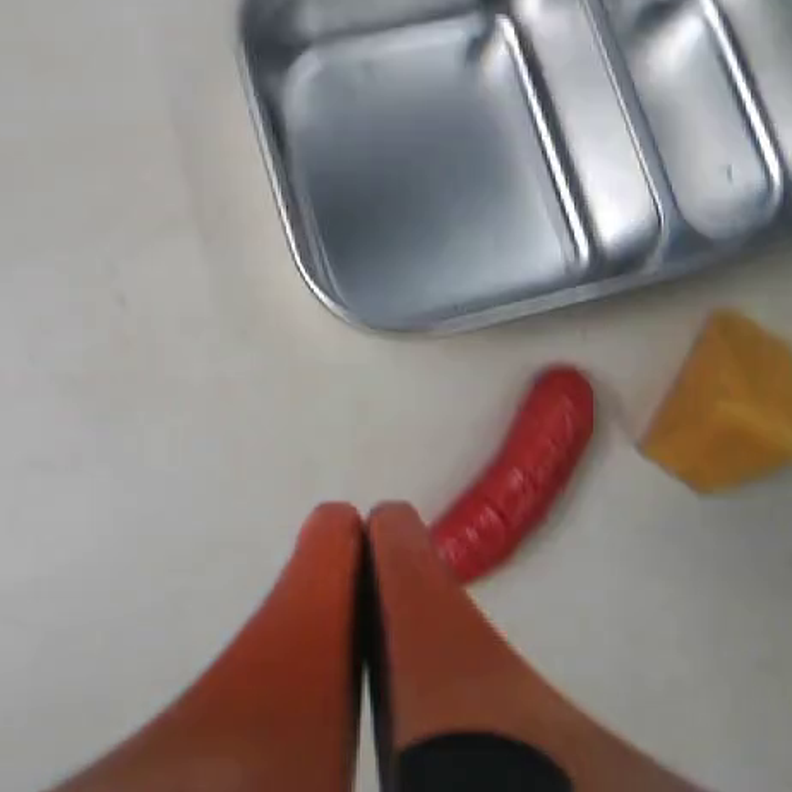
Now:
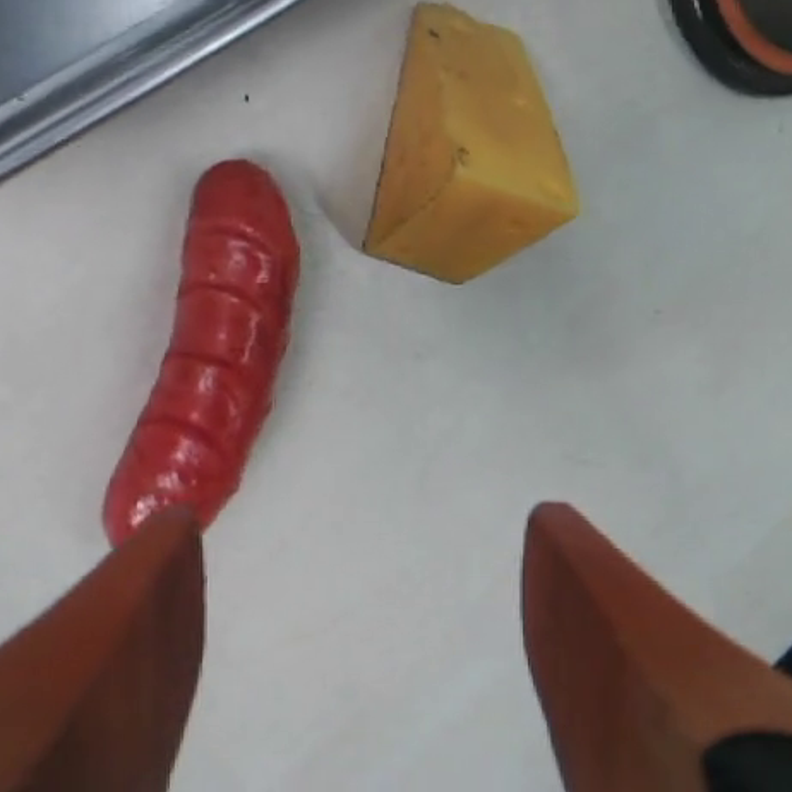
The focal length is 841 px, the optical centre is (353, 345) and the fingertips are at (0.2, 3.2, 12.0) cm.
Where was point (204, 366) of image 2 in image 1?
[517, 472]
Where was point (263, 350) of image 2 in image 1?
[554, 480]
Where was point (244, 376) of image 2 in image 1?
[537, 490]
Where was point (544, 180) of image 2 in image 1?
[781, 427]
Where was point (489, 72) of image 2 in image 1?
[759, 358]
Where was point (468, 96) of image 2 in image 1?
[739, 366]
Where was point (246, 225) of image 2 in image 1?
[568, 400]
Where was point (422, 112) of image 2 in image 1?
[702, 368]
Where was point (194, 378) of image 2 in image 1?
[507, 478]
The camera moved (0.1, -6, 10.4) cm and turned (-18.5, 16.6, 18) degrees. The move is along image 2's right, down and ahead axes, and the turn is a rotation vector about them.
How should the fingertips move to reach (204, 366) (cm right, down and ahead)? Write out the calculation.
In image 1: (517, 472)
Lens distortion: small
Without the rotation = (517, 472) rotated by (18.5, -16.6, -18) degrees = (261, 182)
Parallax in y = 182 - 366 = -184 px
Pixels from centre = 182 - 345 = -163 px
Depth = (focal length * move down - pixels from centre * move ahead) / parallax = (841 * (-6) - (-163) * 10.4) / (-184) = (-5046 - (-1695.2)) / (-184) = -3350.8 / (-184) = 18.2 cm
Right of the camera = (x - centre x) * depth / focal length = (204 - 353) * 18.2 / 841 = -3.2 cm
Down from the camera = (y - centre y) * depth / focal length = (366 - 345) * 18.2 / 841 = 0.5 cm
From the fingertips = (right, down, depth) - fingertips = (-3.2, 0.5, 18.2) - (0.2, 3.2, 12.0) = (-3.4, -2.7, 6.2) cm
If I closed now, would that point be between the fingertips? no
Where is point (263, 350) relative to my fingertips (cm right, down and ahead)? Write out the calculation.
In image 1: (554, 480)
Lens distortion: small
Without the rotation = (554, 480) rotated by (18.5, -16.6, -18) degrees = (298, 179)
Parallax in y = 179 - 350 = -171 px
Pixels from centre = 179 - 345 = -166 px
Depth = (focal length * move down - pixels from centre * move ahead) / parallax = (841 * (-6) - (-166) * 10.4) / (-171) = (-5046 - (-1726.4)) / (-171) = -3319.6 / (-171) = 19.4 cm
Right of the camera = (x - centre x) * depth / focal length = (263 - 353) * 19.4 / 841 = -2.1 cm
Down from the camera = (y - centre y) * depth / focal length = (350 - 345) * 19.4 / 841 = 0.1 cm
From the fingertips = (right, down, depth) - fingertips = (-2.1, 0.1, 19.4) - (0.2, 3.2, 12.0) = (-2.3, -3.1, 7.4) cm
If I closed now, would that point be between the fingertips? no
